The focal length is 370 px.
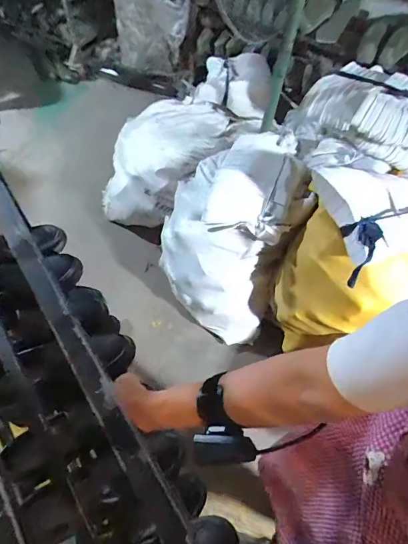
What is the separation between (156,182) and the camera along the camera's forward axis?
1437 mm

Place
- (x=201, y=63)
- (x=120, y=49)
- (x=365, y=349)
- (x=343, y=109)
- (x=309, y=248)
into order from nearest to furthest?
(x=365, y=349) < (x=309, y=248) < (x=343, y=109) < (x=201, y=63) < (x=120, y=49)

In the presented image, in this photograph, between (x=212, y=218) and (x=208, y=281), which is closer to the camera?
(x=212, y=218)

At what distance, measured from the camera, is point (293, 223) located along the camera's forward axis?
1200mm

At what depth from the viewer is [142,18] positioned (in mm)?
1938

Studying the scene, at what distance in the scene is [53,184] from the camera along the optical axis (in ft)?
5.127

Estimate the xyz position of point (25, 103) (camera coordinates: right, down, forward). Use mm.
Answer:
(-1129, -1066, 2358)

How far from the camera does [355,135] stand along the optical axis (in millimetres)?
1224

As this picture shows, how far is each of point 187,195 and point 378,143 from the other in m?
0.640

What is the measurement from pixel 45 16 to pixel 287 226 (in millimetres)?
2049

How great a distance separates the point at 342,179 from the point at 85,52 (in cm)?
195.1

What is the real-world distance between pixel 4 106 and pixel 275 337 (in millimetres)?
2183

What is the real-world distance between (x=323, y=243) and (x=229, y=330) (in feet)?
1.667

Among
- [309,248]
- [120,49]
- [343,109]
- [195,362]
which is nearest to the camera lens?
[309,248]

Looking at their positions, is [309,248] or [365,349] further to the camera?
[309,248]

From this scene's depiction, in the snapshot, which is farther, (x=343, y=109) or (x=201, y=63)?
(x=201, y=63)

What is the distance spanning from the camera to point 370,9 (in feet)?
5.457

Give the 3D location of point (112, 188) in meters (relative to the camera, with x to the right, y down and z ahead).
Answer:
(-0.386, -0.352, 1.573)

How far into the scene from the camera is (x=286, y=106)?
64.62 inches

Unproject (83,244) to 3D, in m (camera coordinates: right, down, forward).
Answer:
(-0.495, -0.114, 1.538)

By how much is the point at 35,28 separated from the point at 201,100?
1459 mm

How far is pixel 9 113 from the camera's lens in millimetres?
2354

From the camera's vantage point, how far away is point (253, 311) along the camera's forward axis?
4.561 feet
